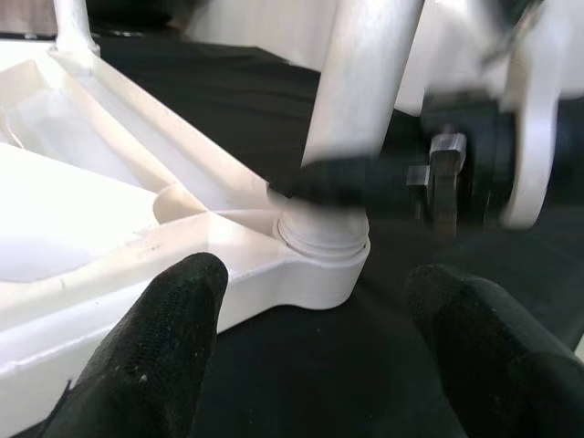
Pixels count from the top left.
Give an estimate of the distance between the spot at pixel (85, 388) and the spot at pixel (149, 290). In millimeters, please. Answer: roughly 24 mm
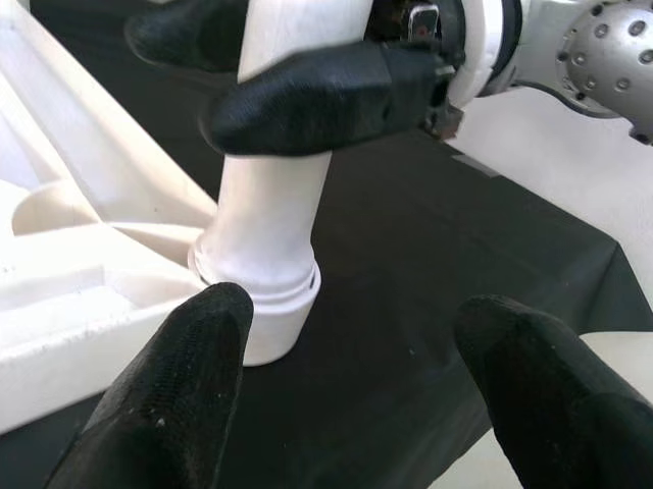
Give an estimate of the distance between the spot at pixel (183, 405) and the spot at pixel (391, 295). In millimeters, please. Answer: roughly 247 mm
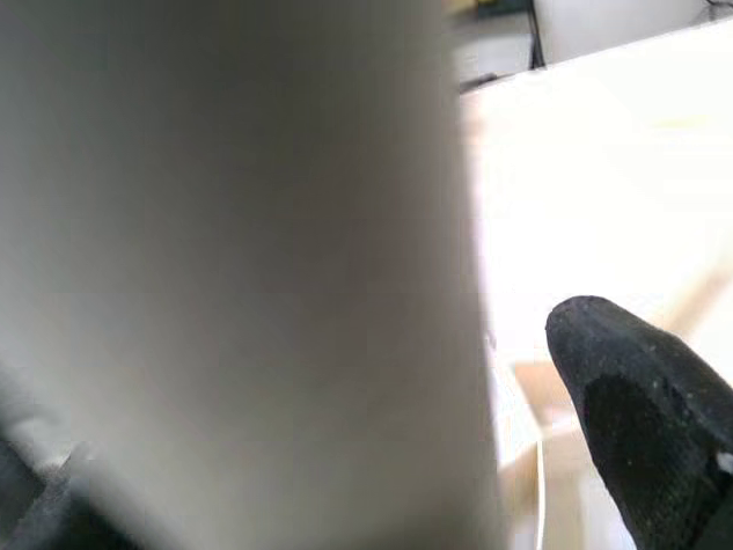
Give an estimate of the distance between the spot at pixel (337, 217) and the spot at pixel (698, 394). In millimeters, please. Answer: roughly 52 mm
